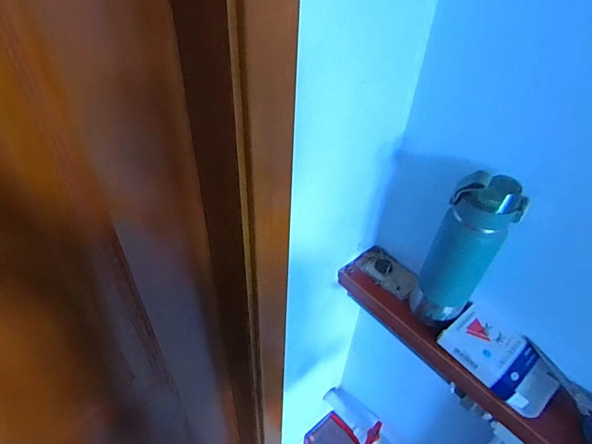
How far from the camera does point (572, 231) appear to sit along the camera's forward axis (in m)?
0.45

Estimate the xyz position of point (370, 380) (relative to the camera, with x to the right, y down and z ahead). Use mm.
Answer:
(209, 446, 1064)

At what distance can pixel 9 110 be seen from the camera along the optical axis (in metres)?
0.31

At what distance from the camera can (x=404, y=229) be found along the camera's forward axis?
2.222 ft

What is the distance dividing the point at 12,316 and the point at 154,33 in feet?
1.16

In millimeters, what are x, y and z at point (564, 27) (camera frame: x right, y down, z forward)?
(250, -182, 363)

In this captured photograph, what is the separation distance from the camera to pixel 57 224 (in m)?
0.39

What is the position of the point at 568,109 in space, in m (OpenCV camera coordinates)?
(0.268, -0.111, 0.386)

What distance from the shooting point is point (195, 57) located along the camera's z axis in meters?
0.39

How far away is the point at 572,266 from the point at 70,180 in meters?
0.59

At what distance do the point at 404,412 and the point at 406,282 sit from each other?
21.33 inches

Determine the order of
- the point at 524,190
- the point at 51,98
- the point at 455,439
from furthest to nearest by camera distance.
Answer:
the point at 455,439 > the point at 524,190 > the point at 51,98

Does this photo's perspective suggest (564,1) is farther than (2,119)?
Yes

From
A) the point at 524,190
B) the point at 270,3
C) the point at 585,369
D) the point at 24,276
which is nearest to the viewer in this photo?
the point at 270,3

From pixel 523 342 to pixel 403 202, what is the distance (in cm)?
27.6

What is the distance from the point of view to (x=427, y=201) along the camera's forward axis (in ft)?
2.02

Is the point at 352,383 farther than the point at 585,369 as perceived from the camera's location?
Yes

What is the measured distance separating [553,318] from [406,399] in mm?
591

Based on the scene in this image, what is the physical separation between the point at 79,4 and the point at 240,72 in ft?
0.49

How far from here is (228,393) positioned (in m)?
0.92

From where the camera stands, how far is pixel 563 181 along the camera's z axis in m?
0.43

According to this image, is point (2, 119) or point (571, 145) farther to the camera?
point (571, 145)

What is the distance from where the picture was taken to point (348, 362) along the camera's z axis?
1.10 metres
